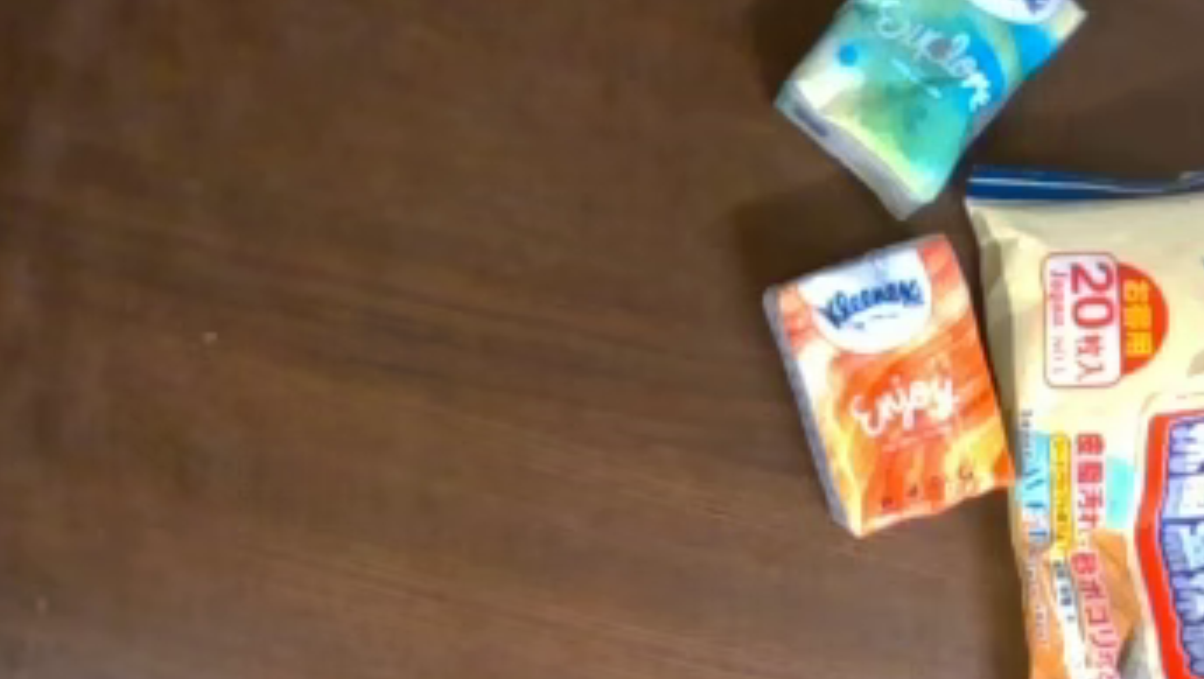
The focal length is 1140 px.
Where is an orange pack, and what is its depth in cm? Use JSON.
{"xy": [876, 330], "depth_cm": 31.1}
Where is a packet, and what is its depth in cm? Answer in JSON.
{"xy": [1202, 299], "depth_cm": 31.9}
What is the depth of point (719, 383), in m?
0.340
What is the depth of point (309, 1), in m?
0.319
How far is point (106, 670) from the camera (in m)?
0.326
